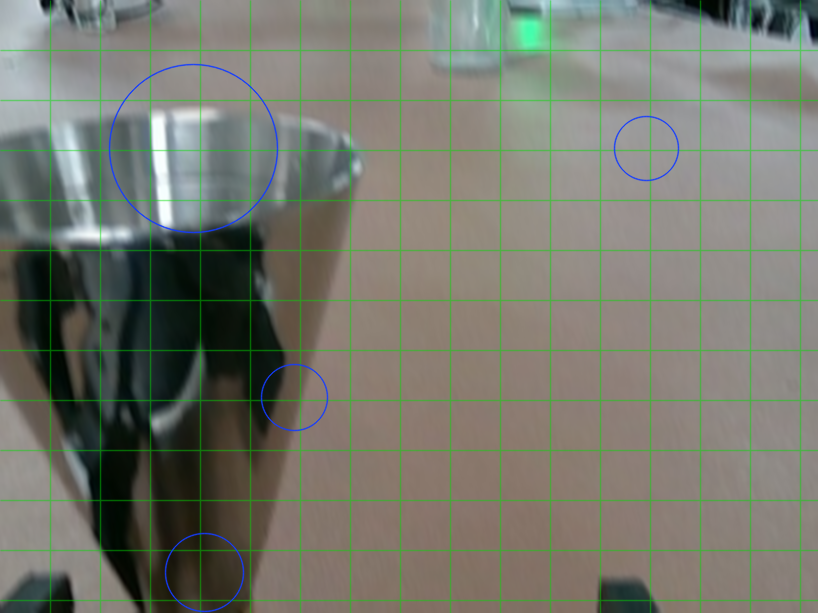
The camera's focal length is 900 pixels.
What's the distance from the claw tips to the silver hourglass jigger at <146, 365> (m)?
approx 0.092 metres
